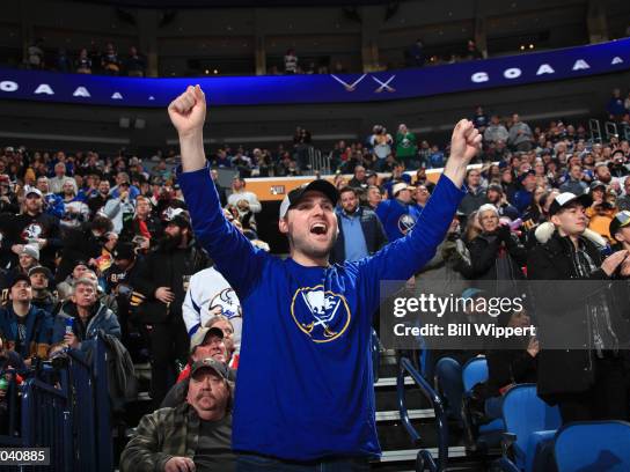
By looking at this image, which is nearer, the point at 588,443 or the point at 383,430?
the point at 588,443

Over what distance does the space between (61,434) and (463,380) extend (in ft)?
9.14

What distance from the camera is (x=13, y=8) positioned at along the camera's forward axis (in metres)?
22.3

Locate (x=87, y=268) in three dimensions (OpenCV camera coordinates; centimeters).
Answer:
(-209, 30, 645)

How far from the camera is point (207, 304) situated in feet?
16.5

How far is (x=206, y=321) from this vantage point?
495 centimetres

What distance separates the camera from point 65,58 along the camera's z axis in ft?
69.5

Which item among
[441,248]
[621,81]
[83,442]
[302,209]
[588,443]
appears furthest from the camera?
[621,81]

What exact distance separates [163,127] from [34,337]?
705 inches

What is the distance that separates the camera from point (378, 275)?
224 cm

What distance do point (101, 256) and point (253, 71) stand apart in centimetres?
1829

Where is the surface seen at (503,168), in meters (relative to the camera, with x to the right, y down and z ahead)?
(3.04, -1.09, 11.32)

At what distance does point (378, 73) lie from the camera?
74.5ft

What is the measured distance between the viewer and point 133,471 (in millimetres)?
3208

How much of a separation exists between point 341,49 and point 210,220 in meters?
24.0

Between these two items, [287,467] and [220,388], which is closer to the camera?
[287,467]

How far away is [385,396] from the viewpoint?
5523 mm

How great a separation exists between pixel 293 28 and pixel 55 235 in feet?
59.6

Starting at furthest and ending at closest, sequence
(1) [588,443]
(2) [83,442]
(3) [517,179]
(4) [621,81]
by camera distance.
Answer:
(4) [621,81] > (3) [517,179] > (2) [83,442] > (1) [588,443]

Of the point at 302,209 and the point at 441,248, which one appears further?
the point at 441,248

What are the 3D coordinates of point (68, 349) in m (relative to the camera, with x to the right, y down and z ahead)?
(-1.49, 0.69, 4.24)

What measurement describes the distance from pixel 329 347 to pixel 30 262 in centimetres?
563

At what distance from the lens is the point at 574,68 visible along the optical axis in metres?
21.4
